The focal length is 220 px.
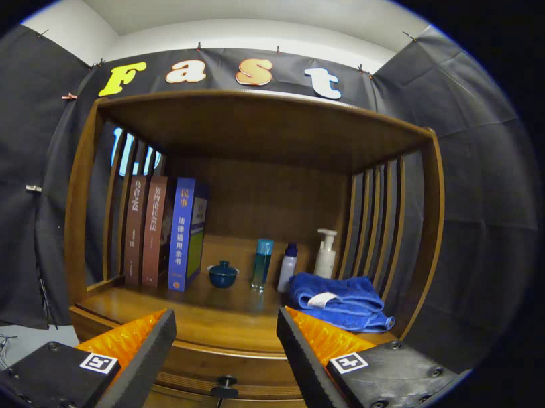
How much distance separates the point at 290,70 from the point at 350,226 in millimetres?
1019

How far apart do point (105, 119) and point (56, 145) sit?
3.596 ft

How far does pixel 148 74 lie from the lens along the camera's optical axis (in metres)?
0.924

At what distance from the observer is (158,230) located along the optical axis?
0.427 m

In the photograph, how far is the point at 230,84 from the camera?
967 mm

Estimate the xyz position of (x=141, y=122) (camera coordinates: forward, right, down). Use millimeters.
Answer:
(337, -235, -186)

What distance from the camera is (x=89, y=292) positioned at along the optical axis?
258 millimetres

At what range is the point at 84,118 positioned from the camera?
2.742ft

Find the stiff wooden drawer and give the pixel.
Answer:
[223, 374]

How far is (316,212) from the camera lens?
63.8cm

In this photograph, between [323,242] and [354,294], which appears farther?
[323,242]

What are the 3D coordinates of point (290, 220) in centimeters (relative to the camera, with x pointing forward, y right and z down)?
(62.9, 5.2, 5.4)

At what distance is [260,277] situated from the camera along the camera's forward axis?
53.3 cm

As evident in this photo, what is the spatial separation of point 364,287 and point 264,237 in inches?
12.61

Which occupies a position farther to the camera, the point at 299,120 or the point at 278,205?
the point at 278,205

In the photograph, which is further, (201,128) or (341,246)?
(341,246)

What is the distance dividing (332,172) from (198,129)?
1.363ft

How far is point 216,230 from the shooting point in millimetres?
609
